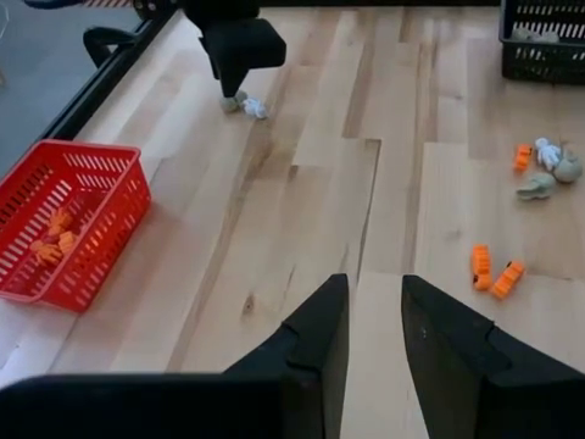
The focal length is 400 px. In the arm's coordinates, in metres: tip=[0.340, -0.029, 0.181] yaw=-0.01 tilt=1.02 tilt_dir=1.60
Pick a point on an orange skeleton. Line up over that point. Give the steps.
Orange skeleton: at (480, 256)
Going straight down, the gripper lands at: (375, 430)
Gap right in the image: about 0.089 m
Gap up in the image: about 0.117 m
Image right, in the arm's axes = (cos(yaw), sin(yaw)) = (cos(-0.01), sin(-0.01)) = (1.000, -0.010)
Image up, in the arm's axes = (-sin(yaw), cos(yaw)) = (0.010, 1.000)
Move = gap right * image right + gap up * image up = 0.089 * (1.000, -0.010) + 0.117 * (0.010, 1.000) = (0.090, 0.116) m
New position = tip + move = (0.340, -0.029) + (0.090, 0.116) = (0.430, 0.087) m
Distance to move = sqrt(0.090^2 + 0.116^2) = 0.147 m
Lined up before moving (within 0.02 m)? 0.147 >= 0.02, so no
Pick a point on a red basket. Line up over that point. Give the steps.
Red basket: at (83, 177)
Going straight down, the gripper lands at: (375, 430)
Gap right in the image: about -0.278 m
Gap up in the image: about 0.226 m
Image right, in the arm's axes = (cos(yaw), sin(yaw)) = (cos(-0.01), sin(-0.01)) = (1.000, -0.010)
Image up, in the arm's axes = (-sin(yaw), cos(yaw)) = (0.010, 1.000)
Move = gap right * image right + gap up * image up = -0.278 * (1.000, -0.010) + 0.226 * (0.010, 1.000) = (-0.276, 0.229) m
New position = tip + move = (0.340, -0.029) + (-0.276, 0.229) = (0.064, 0.200) m
Distance to move = sqrt((-0.276)^2 + 0.229^2) = 0.359 m
Lined up before moving (within 0.02 m)? 0.359 >= 0.02, so no
